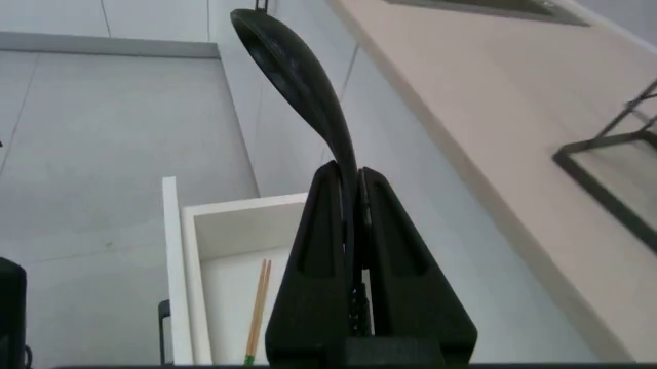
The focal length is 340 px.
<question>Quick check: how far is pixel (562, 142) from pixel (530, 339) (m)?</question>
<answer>My estimate is 0.147 metres.</answer>
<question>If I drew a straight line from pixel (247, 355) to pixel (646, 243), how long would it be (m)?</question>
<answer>~0.467 metres</answer>
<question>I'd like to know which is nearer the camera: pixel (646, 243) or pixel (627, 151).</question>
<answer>Pixel (646, 243) is closer to the camera.</answer>
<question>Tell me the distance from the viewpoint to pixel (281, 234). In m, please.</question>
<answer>Roughly 0.571 metres from the viewpoint.</answer>
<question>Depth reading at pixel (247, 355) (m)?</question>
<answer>Around 0.481 metres.</answer>
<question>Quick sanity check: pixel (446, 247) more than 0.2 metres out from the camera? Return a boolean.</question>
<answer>True</answer>
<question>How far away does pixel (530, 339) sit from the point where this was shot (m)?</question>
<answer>Close to 0.248 metres.</answer>
